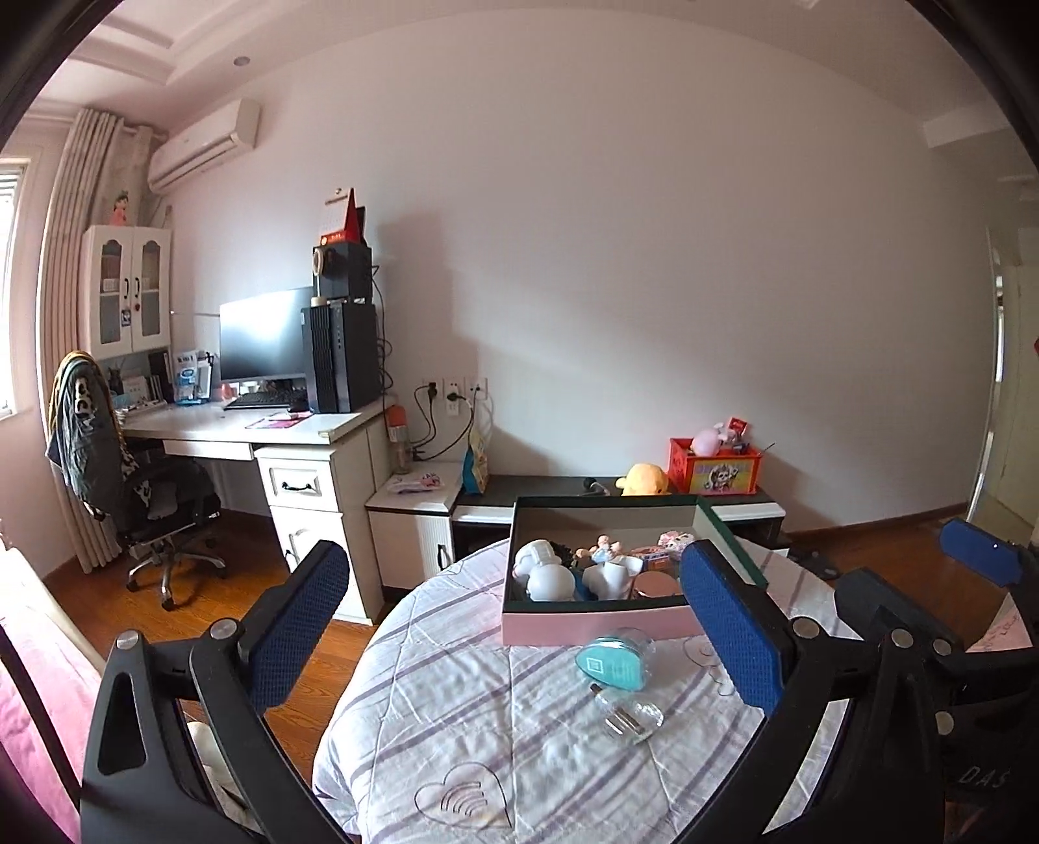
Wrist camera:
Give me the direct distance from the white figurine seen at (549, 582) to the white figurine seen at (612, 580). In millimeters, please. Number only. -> 65
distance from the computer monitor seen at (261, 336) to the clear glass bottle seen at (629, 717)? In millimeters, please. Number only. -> 1688
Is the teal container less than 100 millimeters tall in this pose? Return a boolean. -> true
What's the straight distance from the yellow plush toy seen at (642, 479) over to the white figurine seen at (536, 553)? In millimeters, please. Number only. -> 963
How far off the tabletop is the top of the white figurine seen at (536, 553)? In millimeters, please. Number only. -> 83
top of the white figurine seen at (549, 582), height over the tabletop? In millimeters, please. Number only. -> 69
